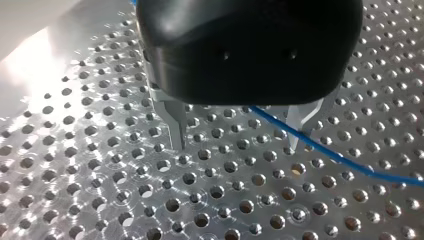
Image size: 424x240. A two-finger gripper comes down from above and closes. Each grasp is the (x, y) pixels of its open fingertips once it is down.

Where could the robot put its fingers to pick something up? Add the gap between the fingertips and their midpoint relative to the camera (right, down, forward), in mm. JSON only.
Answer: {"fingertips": [[279, 157], [352, 154]], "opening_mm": 47, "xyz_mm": [64, 17, 195]}

